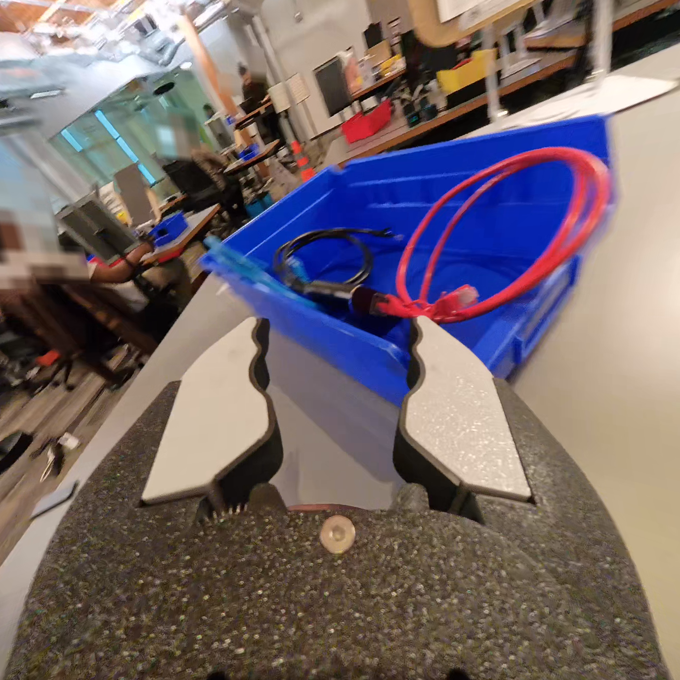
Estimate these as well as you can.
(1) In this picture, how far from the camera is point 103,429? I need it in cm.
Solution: Around 34.2 centimetres.
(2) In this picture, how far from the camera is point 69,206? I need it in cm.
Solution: Around 145.3 centimetres.
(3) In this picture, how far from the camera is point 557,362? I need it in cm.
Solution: Around 18.7 centimetres.
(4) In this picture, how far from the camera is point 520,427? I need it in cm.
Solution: Around 7.4 centimetres.
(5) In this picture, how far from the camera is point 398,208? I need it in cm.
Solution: Around 32.3 centimetres.
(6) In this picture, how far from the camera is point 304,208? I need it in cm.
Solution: Around 35.7 centimetres.
